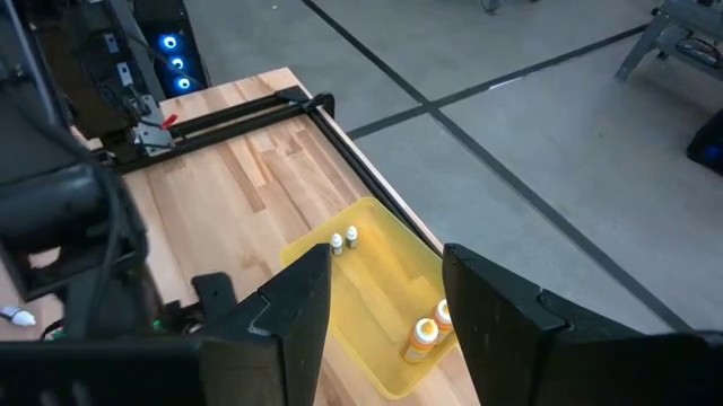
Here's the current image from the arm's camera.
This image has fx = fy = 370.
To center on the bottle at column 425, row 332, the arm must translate right.
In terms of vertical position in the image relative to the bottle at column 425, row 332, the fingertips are further up.
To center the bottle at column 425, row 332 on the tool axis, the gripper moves 0.069m to the right and 0.247m down.
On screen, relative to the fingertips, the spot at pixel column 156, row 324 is lower.
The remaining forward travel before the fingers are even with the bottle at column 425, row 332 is 0.259m.
